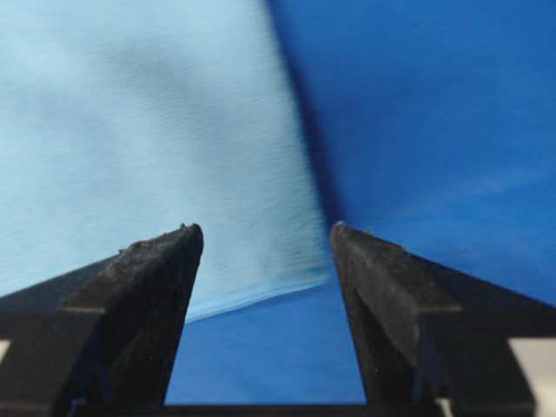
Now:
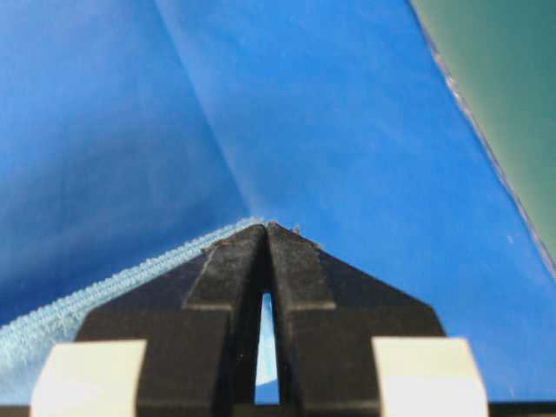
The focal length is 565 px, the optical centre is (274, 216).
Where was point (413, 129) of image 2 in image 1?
out of view
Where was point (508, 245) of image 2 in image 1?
out of view
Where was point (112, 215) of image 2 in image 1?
[499, 160]
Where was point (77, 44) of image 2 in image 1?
out of view
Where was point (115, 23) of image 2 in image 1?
out of view
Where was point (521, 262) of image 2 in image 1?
out of view
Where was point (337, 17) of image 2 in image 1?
out of view
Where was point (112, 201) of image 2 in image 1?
[501, 138]
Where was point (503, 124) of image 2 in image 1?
out of view
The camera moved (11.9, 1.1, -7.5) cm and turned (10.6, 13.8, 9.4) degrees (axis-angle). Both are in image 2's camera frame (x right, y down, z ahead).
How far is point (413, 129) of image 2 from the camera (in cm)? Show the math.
Same point in image 1: out of view, so can't triangulate
Estimated depth ≈ 35.0 cm
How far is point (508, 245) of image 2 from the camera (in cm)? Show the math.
Same point in image 1: out of view, so can't triangulate
Estimated depth ≈ 33.8 cm
